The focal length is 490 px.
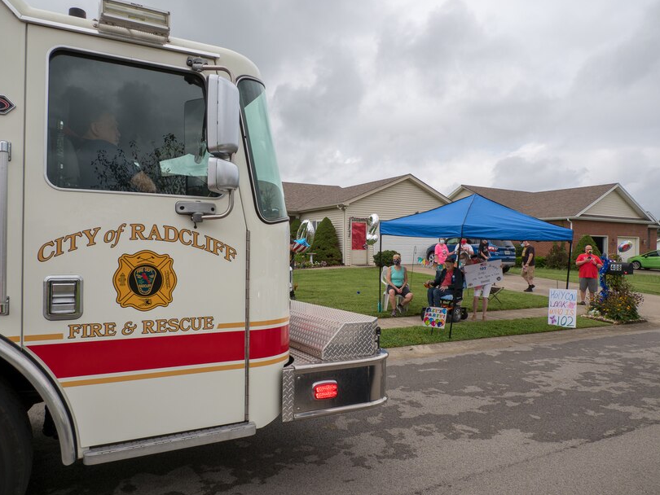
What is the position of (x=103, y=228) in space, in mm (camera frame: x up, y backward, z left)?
(100, -2556, 1183)

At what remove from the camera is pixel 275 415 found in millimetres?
3041

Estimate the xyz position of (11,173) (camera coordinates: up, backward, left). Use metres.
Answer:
(0.36, -2.40, 1.56)

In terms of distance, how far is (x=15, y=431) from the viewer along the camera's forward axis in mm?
2459

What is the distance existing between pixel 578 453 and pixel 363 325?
2.20 m

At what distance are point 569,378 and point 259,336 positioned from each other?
195 inches

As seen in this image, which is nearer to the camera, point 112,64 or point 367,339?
point 112,64

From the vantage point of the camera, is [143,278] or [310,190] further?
[310,190]

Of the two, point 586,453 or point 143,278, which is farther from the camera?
point 586,453

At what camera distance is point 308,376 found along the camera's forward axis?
10.2 ft

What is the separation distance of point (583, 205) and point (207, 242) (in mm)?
32233

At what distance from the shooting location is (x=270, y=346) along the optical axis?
301 cm

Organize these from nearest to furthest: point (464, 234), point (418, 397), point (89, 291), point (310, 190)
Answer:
point (89, 291), point (418, 397), point (464, 234), point (310, 190)

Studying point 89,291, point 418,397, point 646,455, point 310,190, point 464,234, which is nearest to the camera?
point 89,291

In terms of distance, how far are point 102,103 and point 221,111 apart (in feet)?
2.25

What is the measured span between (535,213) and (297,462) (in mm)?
32461

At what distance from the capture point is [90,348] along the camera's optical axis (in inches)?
99.7

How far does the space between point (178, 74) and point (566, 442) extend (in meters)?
4.19

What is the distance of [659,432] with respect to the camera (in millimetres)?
4476

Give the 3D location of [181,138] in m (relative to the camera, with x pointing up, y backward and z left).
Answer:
(0.62, -2.80, 0.85)

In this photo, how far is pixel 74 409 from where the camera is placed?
2529 millimetres

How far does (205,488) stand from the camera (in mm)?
3271

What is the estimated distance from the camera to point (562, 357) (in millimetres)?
7502
